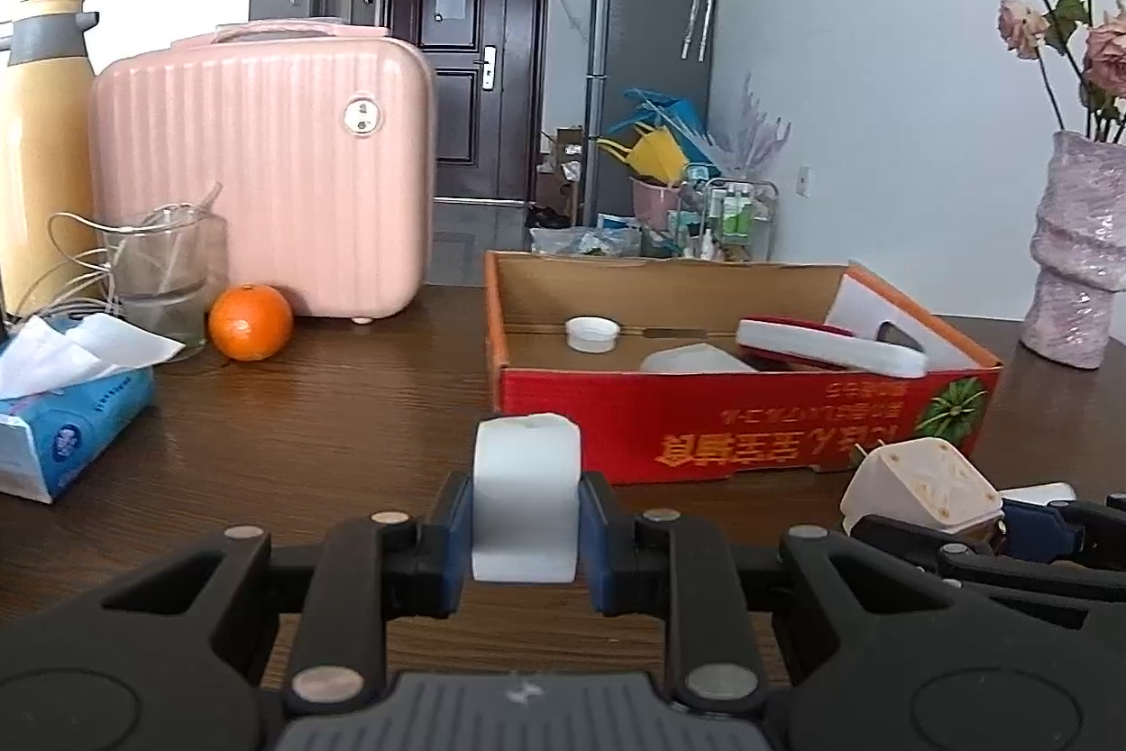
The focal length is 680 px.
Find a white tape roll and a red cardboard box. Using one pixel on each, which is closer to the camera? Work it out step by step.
White tape roll: at (528, 460), depth: about 14.2 cm
Red cardboard box: at (648, 427), depth: about 34.5 cm
Compare the depths: 14.2 < 34.5
Answer: white tape roll
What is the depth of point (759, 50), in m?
2.235
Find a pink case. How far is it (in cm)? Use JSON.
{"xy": [313, 122], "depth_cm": 48.4}
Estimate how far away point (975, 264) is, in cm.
103.4
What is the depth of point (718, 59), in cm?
275.8
